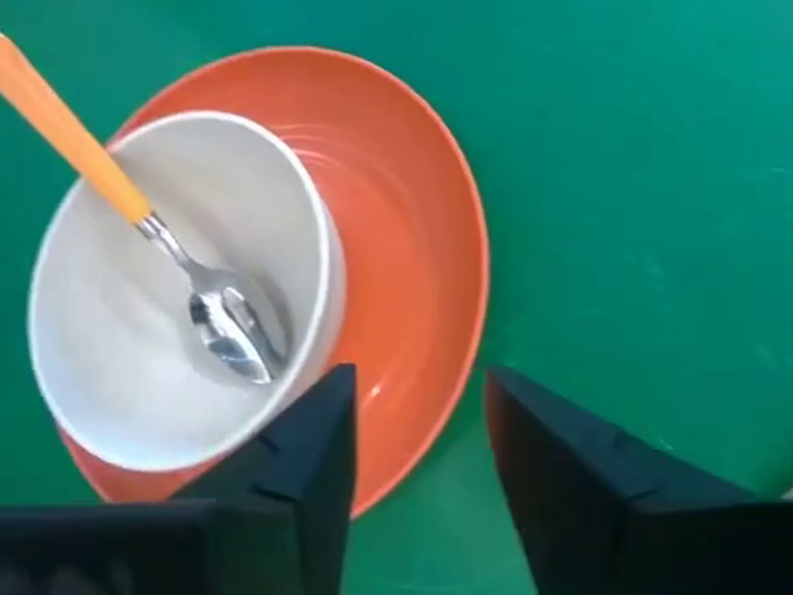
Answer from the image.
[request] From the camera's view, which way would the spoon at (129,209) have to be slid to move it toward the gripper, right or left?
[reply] right
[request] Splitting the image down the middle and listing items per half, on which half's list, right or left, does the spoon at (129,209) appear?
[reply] left
